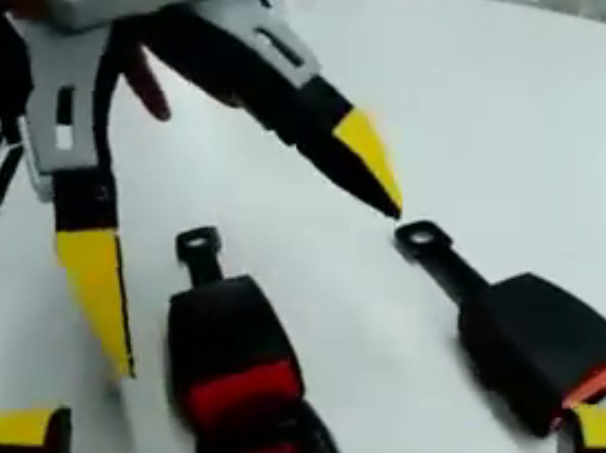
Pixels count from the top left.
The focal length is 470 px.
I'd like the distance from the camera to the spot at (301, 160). Approximately 38.4 cm
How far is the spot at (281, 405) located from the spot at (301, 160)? Approximately 24.8 cm
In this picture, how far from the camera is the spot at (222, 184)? Approximately 36.4 cm
